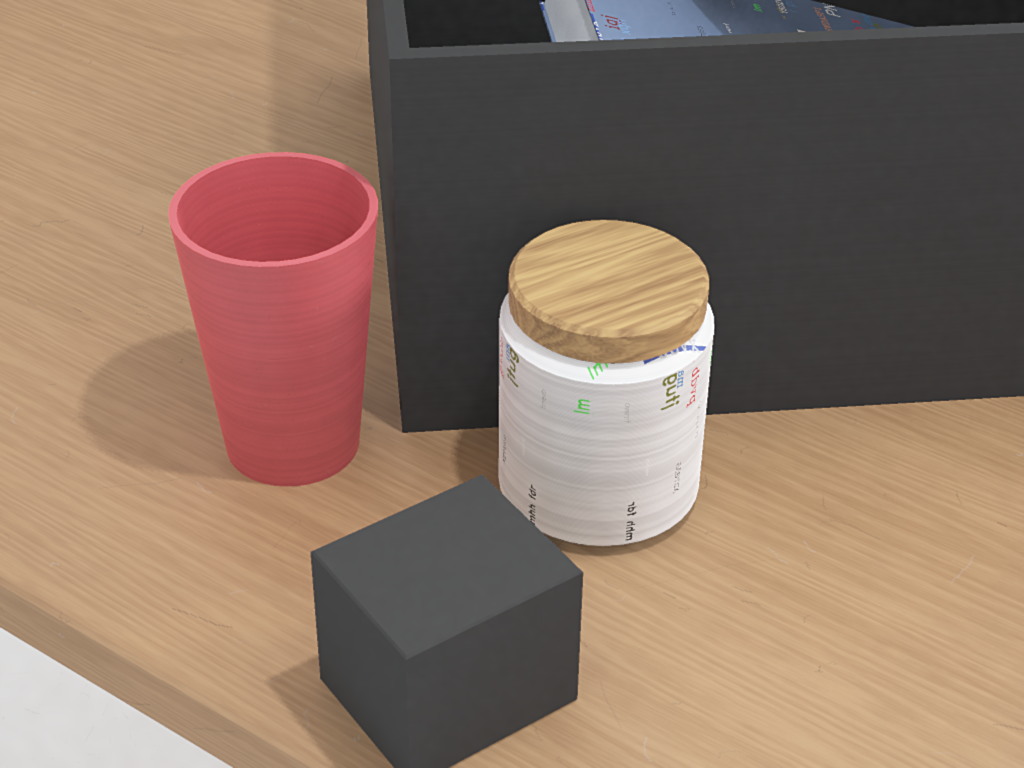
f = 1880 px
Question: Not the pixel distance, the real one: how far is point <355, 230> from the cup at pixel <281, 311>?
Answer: 5.8 centimetres

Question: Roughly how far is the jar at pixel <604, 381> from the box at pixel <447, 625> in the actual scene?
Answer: 11.2 centimetres

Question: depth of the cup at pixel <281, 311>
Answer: 67.1 centimetres

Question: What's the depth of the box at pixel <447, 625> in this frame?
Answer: 59.0 centimetres

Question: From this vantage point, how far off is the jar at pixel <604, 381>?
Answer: 65.4 centimetres

